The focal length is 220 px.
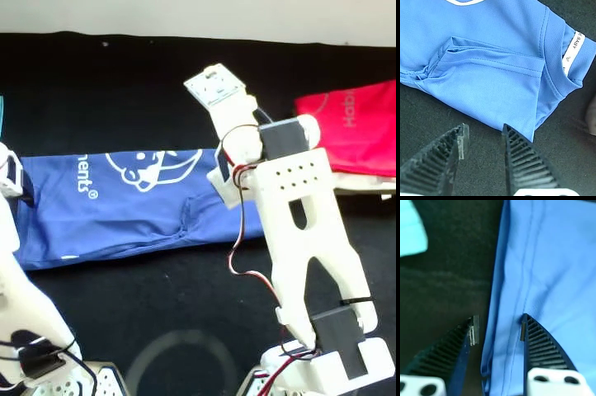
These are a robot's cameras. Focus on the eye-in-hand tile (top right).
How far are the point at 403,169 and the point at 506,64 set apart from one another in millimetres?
168

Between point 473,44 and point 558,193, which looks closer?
point 558,193

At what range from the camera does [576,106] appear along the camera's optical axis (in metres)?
0.266

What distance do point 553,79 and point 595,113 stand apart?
0.205ft

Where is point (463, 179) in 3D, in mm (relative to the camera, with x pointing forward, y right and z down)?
(263, -43, 100)

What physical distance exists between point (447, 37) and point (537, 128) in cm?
14.8

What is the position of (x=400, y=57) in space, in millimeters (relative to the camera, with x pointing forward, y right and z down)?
(218, -102, -42)

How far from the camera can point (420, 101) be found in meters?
0.239

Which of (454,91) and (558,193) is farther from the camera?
(454,91)

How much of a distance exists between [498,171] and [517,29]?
168mm

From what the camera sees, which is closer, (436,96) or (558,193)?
(558,193)

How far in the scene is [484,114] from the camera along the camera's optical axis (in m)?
0.236

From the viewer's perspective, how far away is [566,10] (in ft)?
0.799

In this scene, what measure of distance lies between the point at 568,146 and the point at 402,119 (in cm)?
20.1

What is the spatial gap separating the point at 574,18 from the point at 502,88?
0.108 metres

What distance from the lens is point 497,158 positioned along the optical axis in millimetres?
265

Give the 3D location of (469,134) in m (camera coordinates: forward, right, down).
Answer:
(0.254, -0.033, 0.043)

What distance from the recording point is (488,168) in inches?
10.45

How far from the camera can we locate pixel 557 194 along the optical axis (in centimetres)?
8.0

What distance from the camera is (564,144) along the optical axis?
0.273 meters

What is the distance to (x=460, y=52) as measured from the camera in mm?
221
